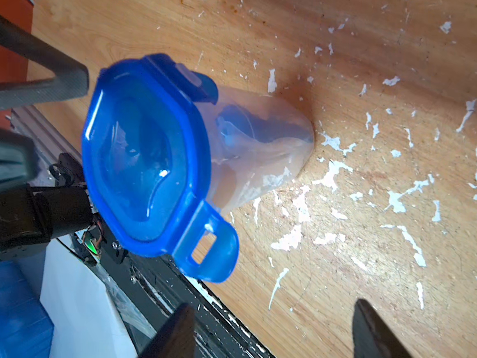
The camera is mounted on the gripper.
How far is the tub at column 152, row 157 beyond where the jaws currently end, along the gripper axis? Tell me briefly.
Close to 1.8 in.
What move in the plane at right angles to the fingers makes the tool tip face the tub at column 152, row 157 head-on? Tell me briefly.
Roughly 2.1 in left and 1.4 in up.
